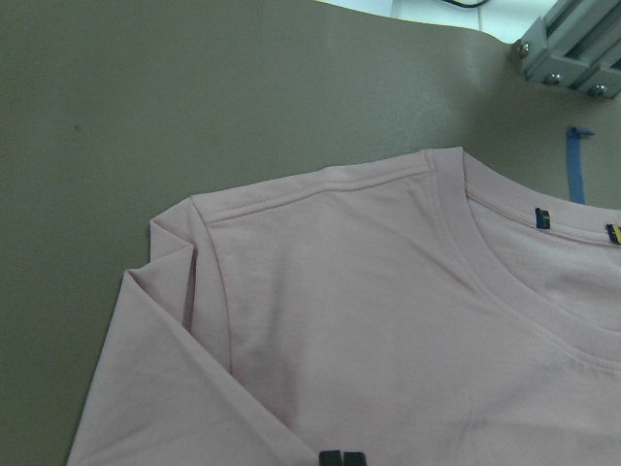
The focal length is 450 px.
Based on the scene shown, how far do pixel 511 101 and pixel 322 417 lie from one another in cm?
22.0

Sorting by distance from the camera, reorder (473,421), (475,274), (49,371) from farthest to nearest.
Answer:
1. (475,274)
2. (473,421)
3. (49,371)

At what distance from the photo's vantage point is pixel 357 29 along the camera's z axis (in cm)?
28.0

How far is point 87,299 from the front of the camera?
0.198 meters

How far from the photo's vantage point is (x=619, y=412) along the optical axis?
0.226 meters

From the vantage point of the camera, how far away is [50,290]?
7.73 inches

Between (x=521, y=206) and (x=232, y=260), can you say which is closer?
(x=232, y=260)

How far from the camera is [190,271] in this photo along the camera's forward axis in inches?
8.30

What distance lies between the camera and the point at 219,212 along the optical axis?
223 millimetres

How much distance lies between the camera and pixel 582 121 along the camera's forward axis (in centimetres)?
28.8

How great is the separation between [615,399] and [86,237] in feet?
0.890

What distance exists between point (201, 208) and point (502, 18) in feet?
1.341

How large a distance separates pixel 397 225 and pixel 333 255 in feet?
0.130

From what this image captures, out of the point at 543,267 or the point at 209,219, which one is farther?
the point at 543,267

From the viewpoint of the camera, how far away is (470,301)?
0.231 metres

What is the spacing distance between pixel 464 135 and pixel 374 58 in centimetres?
7.2

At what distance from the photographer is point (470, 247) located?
0.793ft

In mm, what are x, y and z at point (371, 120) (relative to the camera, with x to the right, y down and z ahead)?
(34, -66, 259)

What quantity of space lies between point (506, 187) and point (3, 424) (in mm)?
268

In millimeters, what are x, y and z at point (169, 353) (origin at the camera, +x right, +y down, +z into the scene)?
(-62, 51, 196)

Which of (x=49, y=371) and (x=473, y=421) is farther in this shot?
(x=473, y=421)

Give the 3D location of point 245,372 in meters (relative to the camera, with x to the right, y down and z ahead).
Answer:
(-0.029, 0.060, 0.200)

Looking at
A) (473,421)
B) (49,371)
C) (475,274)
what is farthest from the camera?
(475,274)
